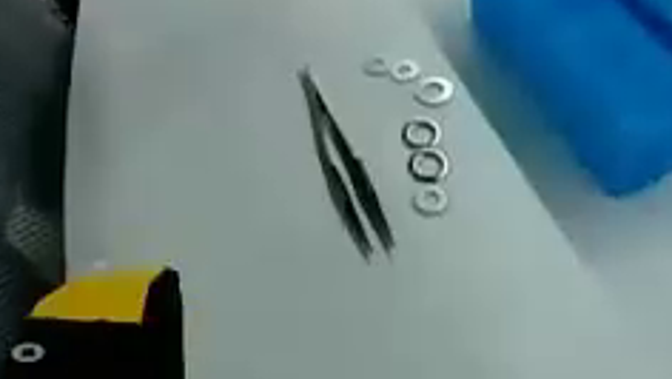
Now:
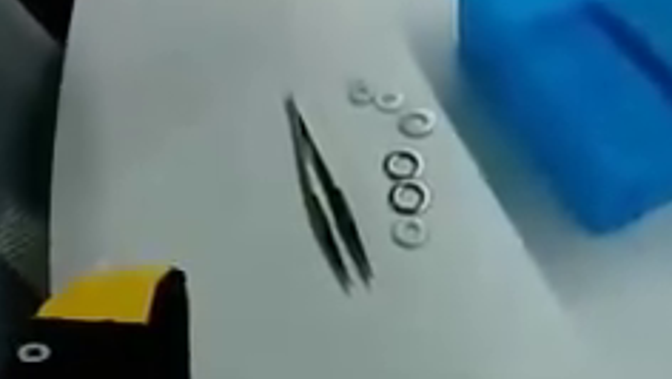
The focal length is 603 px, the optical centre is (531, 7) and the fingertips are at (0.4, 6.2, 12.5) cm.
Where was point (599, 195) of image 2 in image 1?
[616, 157]
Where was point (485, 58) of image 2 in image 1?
[499, 26]
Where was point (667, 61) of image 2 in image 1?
out of view
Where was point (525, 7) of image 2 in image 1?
out of view
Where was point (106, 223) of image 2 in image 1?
[120, 206]
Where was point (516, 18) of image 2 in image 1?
out of view
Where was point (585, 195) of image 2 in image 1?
[602, 157]
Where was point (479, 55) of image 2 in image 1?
[493, 23]
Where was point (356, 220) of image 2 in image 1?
[376, 189]
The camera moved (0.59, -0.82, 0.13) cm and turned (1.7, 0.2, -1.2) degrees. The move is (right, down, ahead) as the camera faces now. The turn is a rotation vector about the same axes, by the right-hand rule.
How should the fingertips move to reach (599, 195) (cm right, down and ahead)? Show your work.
In image 1: (616, 157)
Lens distortion: too large to triangulate
Depth by eye ≈ 24.2 cm
Right of the camera ≈ 2.8 cm
Down from the camera ≈ 7.8 cm
Offset = (right, down, depth) - fingertips = (2.8, 7.8, 24.2) - (0.4, 6.2, 12.5) = (2.4, 1.6, 11.7) cm
Between the fingers? no
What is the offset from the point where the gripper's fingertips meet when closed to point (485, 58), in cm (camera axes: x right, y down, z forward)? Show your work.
In image 1: (499, 26)
Lens distortion: small
With the camera's turn undone = (499, 26) rotated by (-1.7, -0.2, 1.2) degrees = (496, 43)
Parallax in y = 43 - 58 = -15 px
Pixels from centre = 43 - 7 = 36 px
Depth = (focal length · move down - pixels from centre · move ahead) / parallax = (603 · (-0.82) - 36 · 0.13) / (-15) = (-494.46 - 4.68) / (-15) = -499.14 / (-15) = 33.3 cm
Right of the camera = (x - centre x) · depth / focal length = (485 - 531) · 33.3 / 603 = -2.5 cm
Down from the camera = (y - centre y) · depth / focal length = (58 - 7) · 33.3 / 603 = 2.8 cm
Offset = (right, down, depth) - fingertips = (-2.5, 2.8, 33.3) - (0.4, 6.2, 12.5) = (-2.9, -3.4, 20.8) cm
Between the fingers? no
